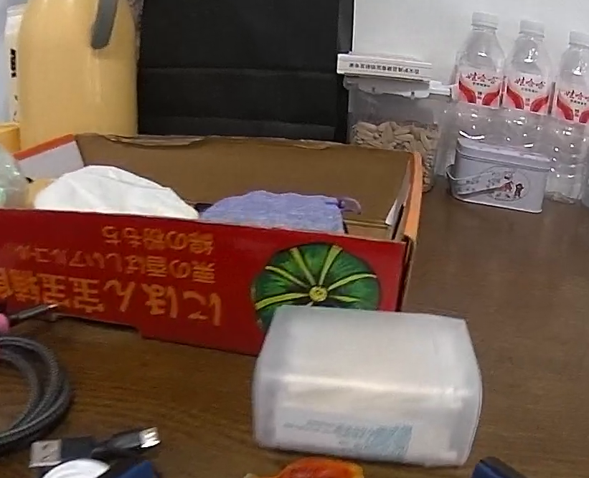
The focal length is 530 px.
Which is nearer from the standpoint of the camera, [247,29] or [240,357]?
[240,357]

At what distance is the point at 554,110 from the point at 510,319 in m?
0.394

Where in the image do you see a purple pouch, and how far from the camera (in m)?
(275, 211), 0.338 m

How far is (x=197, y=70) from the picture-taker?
624 mm

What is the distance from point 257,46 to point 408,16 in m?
0.205

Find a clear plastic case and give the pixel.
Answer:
[369, 386]

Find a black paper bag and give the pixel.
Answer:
[247,28]

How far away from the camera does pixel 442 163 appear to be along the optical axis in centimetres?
62.3

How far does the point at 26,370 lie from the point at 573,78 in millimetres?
646

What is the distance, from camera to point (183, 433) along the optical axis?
207mm

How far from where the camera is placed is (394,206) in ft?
1.458

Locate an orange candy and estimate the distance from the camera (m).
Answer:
(311, 477), 0.174 m

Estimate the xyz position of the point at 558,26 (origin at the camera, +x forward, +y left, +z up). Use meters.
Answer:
(0.598, -0.333, 0.292)

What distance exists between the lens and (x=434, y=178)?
0.605m

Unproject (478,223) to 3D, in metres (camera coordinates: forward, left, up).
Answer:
(0.501, -0.178, 0.019)

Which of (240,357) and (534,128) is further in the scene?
(534,128)

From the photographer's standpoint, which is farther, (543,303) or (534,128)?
(534,128)

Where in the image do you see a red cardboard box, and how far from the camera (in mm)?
[143,286], 261 mm

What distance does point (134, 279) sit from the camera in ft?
0.856

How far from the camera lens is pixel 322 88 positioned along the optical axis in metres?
0.591

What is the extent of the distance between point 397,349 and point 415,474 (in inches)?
1.96

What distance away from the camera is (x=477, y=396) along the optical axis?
0.580 feet
